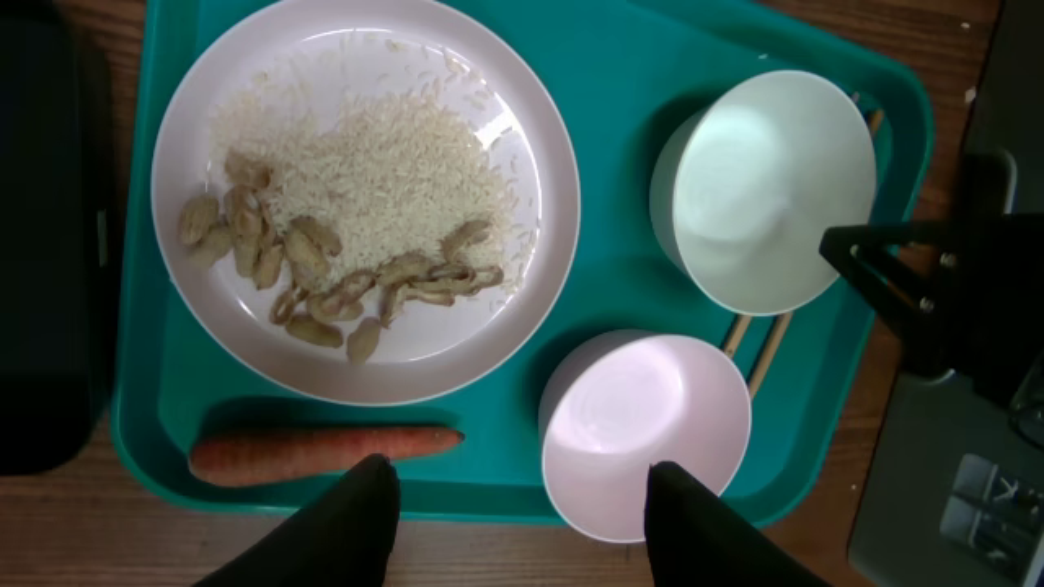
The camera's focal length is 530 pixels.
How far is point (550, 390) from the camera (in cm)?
28.2
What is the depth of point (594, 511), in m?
0.288
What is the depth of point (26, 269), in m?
0.225
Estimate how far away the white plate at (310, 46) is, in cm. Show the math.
Physical span ≈ 18.4 cm
Edges: (152, 202), (578, 202)
Apparent span = 578 - 152 = 426 px
Depth = focal length * physical span / apparent span = 530 * 18.4 / 426 = 22.9 cm
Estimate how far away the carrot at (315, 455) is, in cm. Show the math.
Physical span ≈ 11.9 cm
Edges: (189, 460), (445, 451)
Apparent span = sqrt((445 - 189)^2 + (460 - 451)^2) = 256 px
Depth = focal length * physical span / apparent span = 530 * 11.9 / 256 = 24.6 cm
